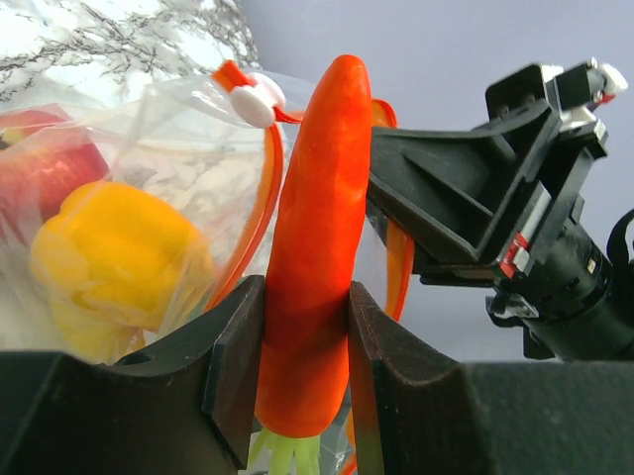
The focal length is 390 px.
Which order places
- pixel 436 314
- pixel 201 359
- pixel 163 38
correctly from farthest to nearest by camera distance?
pixel 436 314, pixel 163 38, pixel 201 359

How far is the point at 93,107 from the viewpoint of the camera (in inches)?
13.08

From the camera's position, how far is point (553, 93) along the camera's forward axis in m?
0.228

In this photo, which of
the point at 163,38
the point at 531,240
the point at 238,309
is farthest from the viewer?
the point at 163,38

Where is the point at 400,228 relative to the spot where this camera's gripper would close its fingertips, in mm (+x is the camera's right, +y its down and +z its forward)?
(43, -25, 25)

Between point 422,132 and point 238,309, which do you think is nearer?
point 238,309

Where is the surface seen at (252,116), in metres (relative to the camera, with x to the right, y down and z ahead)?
(-0.023, -0.043, 0.133)

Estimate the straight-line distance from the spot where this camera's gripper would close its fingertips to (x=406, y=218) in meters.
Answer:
0.055

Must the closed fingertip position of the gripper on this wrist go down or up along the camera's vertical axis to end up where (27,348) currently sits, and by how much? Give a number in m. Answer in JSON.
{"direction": "down", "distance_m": 0.053}

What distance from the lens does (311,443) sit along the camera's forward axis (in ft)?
0.511

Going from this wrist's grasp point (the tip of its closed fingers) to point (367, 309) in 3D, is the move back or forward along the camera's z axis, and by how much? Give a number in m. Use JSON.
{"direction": "back", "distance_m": 0.041}

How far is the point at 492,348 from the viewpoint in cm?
70.0

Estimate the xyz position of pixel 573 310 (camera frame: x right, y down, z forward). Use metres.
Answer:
(0.132, 0.035, 0.200)

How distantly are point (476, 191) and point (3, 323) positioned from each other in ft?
0.973

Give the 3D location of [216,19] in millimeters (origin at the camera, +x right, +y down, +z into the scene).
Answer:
(-139, -301, 519)

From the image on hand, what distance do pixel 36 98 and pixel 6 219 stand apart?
5.05 inches

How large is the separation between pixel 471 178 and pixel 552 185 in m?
0.038

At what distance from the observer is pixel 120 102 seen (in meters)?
0.359

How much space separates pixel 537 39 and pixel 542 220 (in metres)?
0.466

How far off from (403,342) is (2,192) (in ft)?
0.773

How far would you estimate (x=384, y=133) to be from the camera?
168 millimetres

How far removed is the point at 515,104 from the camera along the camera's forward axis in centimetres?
24.3

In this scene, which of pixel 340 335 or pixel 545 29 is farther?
pixel 545 29

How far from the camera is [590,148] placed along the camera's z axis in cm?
18.2

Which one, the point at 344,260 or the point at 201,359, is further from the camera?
the point at 344,260

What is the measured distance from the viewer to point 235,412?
9.4 cm

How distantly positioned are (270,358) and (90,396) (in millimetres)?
101
